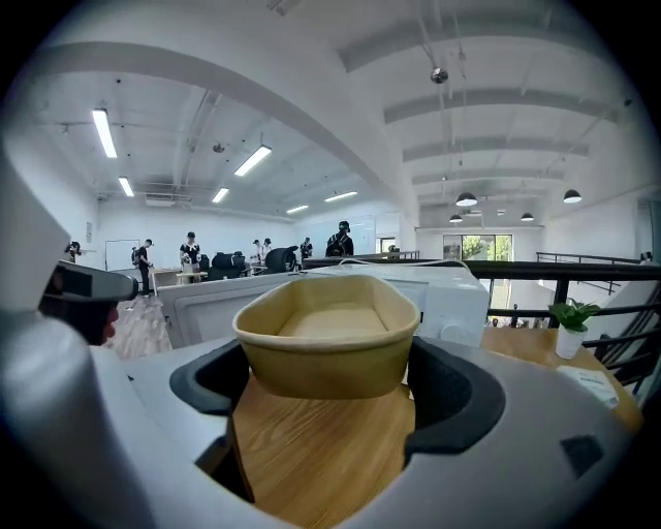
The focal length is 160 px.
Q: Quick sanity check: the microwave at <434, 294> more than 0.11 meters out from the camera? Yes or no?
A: Yes
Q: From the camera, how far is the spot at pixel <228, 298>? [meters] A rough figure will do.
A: 0.3 meters
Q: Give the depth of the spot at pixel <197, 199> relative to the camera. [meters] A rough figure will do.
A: 4.2 meters
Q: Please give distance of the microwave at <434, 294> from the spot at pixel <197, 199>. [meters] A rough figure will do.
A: 6.5 meters
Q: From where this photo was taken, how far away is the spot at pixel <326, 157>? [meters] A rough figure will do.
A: 3.9 meters
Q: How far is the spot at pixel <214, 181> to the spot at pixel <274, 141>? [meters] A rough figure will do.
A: 2.8 meters
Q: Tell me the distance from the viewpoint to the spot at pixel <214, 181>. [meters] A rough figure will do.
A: 4.2 meters
